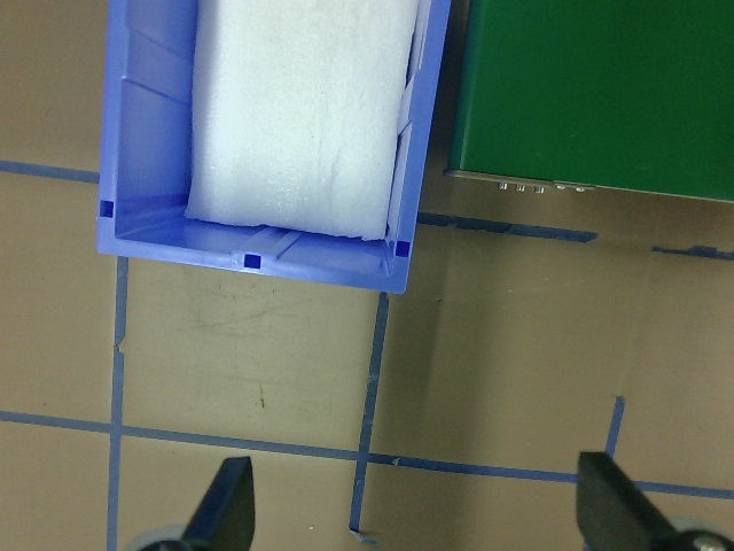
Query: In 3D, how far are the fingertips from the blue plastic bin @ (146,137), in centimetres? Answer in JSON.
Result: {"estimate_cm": 30.0}
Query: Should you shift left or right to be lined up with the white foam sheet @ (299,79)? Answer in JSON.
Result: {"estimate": "left"}
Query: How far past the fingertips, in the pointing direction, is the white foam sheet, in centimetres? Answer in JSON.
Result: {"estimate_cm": 28.0}
